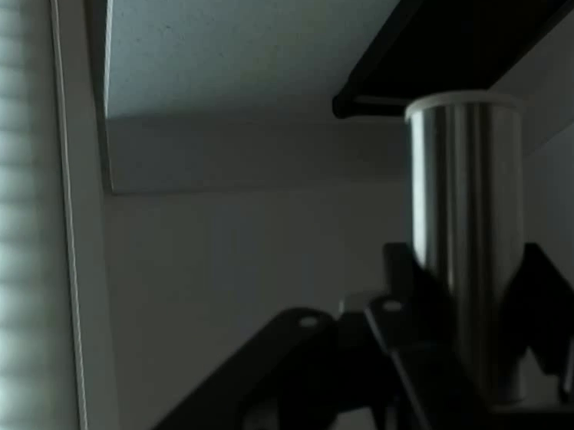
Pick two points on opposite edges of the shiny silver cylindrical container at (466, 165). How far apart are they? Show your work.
True size ≈ 2.9 cm
Edge pixels: (414, 251), (525, 247)
Size in the image = √((525 − 414)² + (251 − 247)²) = 111 px
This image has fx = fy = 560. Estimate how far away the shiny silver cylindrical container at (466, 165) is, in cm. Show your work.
Depth = focal length × true size / size in the image = 560 × 2.9 / 111 = 14.6 cm
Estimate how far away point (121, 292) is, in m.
0.705
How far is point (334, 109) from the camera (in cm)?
82.8
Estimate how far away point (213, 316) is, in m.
0.736
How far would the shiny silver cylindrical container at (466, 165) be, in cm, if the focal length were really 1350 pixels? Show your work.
Depth = focal length × true size / size in the image = 1350 × 2.9 / 111 = 35.3 cm
